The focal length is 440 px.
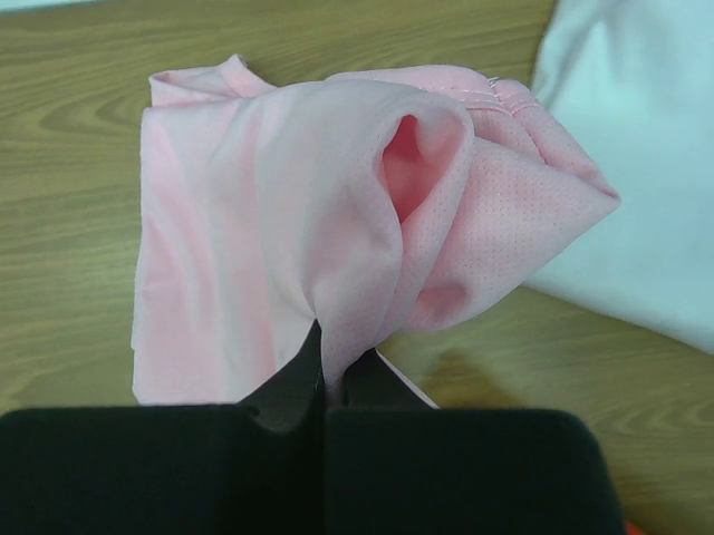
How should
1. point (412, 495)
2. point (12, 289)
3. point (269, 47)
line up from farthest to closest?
1. point (12, 289)
2. point (269, 47)
3. point (412, 495)

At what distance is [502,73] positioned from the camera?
258 mm

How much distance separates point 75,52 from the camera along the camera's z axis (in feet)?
0.85

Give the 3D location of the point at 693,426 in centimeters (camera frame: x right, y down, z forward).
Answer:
(21.5, 10.1, 27.9)

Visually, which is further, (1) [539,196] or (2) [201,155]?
(2) [201,155]

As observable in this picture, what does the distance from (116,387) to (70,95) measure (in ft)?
0.61

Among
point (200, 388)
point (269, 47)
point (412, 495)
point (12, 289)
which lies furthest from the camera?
point (12, 289)

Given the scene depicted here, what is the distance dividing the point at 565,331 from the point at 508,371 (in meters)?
0.04

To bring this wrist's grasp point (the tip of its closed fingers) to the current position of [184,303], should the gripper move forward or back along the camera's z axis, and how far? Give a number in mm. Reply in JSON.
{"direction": "forward", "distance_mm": 74}

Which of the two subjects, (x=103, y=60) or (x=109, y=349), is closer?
(x=103, y=60)

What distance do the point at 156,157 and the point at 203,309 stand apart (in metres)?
0.09

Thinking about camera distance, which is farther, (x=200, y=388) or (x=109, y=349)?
(x=109, y=349)

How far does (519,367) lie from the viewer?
278 mm

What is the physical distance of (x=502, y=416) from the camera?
33 millimetres

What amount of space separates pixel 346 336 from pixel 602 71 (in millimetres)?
216

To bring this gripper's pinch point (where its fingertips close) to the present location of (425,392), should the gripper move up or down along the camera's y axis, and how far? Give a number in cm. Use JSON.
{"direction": "down", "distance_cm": 5.9}

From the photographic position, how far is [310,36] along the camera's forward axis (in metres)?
0.26

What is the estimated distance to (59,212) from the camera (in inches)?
10.70

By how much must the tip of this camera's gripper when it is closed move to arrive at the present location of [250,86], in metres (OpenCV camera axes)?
(-0.053, -0.119, 0.087)

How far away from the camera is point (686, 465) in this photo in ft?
0.93

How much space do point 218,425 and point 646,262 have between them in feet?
0.88

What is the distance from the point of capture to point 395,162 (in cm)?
11.7

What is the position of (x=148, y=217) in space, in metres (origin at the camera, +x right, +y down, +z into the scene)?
(-0.113, -0.028, 0.232)

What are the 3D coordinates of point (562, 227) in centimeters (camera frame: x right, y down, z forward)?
(5.6, -1.2, 12.1)

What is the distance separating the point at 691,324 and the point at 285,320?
225mm

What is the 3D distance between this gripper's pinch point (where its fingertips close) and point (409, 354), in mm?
139

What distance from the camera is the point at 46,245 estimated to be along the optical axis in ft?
0.90
